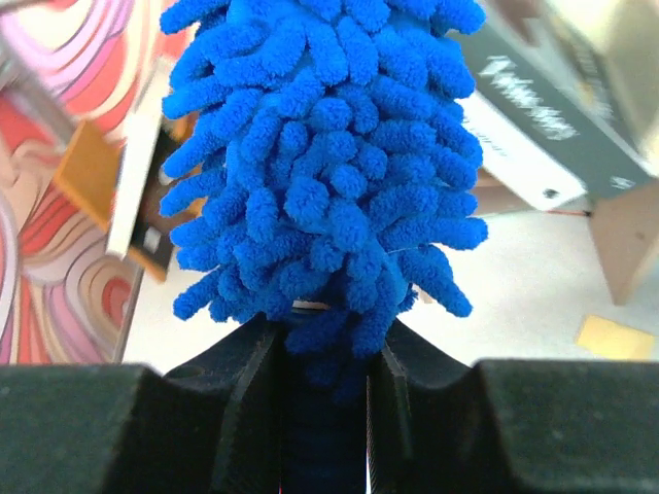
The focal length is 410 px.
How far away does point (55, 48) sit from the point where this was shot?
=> Approximately 62.8 centimeters.
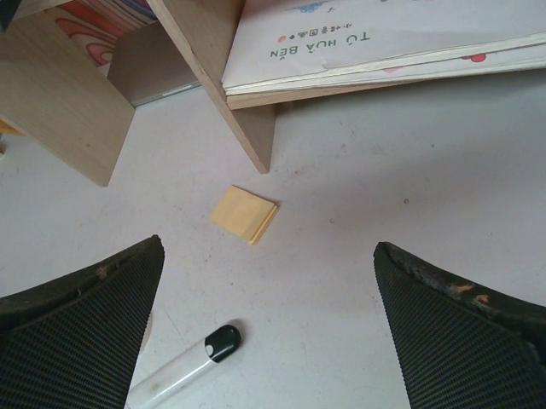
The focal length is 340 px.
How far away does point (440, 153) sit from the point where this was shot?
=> Approximately 35.2 centimeters.
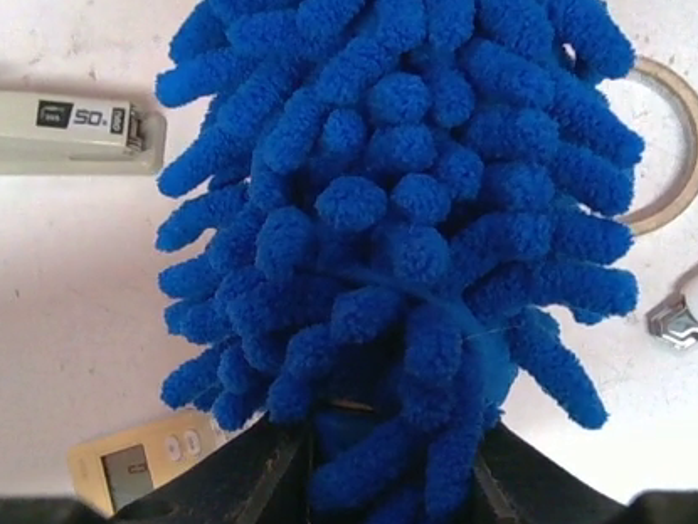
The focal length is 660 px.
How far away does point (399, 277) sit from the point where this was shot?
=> Approximately 10.1 centimeters.
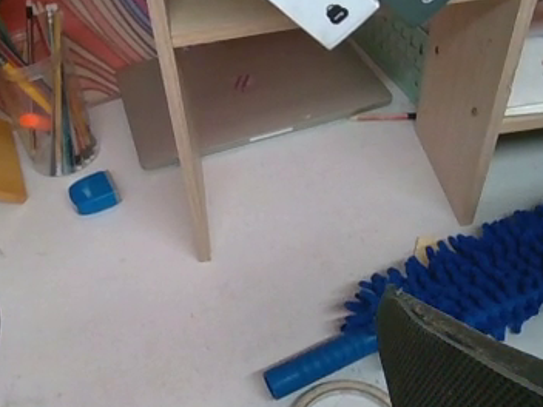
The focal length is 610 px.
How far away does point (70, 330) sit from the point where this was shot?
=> Approximately 54.0 centimeters.
